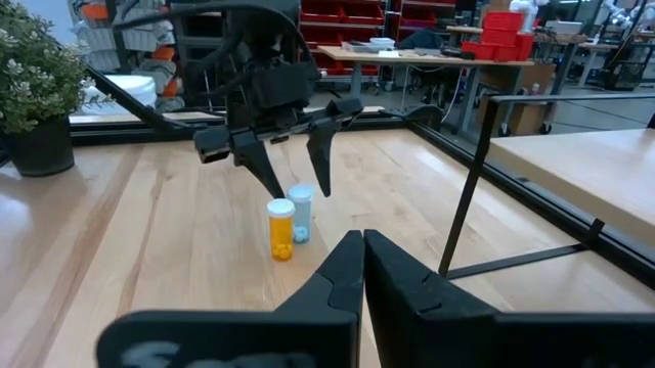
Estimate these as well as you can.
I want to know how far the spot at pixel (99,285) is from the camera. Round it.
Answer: Measured from the camera, the spot at pixel (99,285) is 30 cm away.
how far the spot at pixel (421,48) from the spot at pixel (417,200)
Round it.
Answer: The straight-line distance between the spot at pixel (421,48) and the spot at pixel (417,200) is 303 cm.
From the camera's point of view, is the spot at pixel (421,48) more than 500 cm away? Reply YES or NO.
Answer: NO
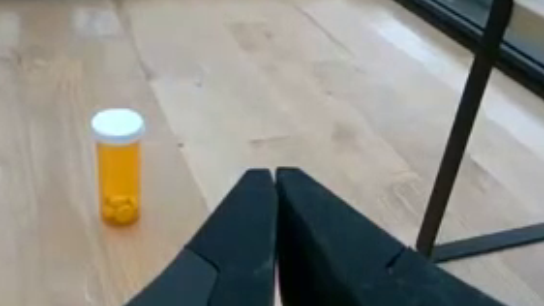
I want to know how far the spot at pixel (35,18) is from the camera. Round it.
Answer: Measured from the camera, the spot at pixel (35,18) is 56 cm away.
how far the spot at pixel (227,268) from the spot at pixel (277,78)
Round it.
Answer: The straight-line distance between the spot at pixel (227,268) and the spot at pixel (277,78) is 44 cm.
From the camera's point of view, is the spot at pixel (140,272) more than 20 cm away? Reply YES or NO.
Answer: YES
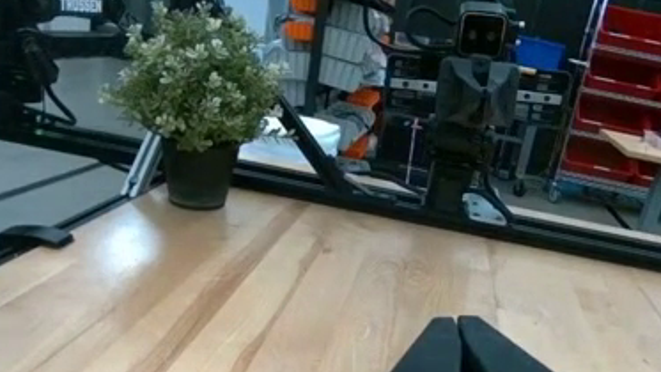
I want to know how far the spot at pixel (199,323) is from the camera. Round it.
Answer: Measured from the camera, the spot at pixel (199,323) is 44 cm away.
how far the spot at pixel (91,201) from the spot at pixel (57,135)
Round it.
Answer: The straight-line distance between the spot at pixel (91,201) and the spot at pixel (57,135) is 19 cm.
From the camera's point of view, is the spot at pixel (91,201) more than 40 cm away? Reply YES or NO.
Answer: YES
